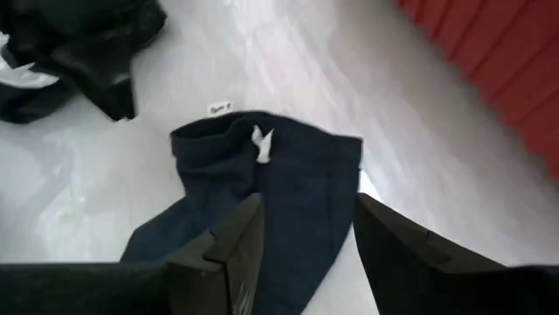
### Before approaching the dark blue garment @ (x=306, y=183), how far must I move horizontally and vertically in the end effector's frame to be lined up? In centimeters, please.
Right 1.7 cm and down 8.0 cm

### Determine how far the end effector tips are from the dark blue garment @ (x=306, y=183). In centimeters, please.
Approx. 20.5 cm

